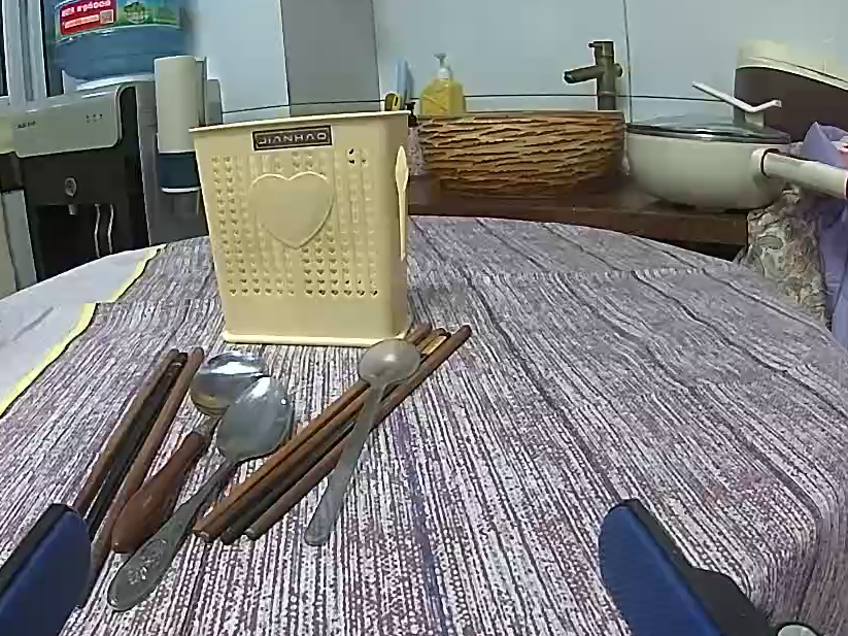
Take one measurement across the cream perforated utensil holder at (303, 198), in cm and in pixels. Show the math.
True span ≈ 13.3 cm
Edge pixels: (208, 228), (404, 228)
Apparent span = 404 − 208 = 196 px
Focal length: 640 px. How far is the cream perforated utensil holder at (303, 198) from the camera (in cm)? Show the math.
Distance = focal length × true span / apparent span = 640 × 13.3 / 196 = 43.4 cm
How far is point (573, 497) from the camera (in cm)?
24.4
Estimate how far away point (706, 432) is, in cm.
27.6
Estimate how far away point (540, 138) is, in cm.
92.1
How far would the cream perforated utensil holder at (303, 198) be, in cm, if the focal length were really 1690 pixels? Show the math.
Distance = focal length × true span / apparent span = 1690 × 13.3 / 196 = 114.7 cm
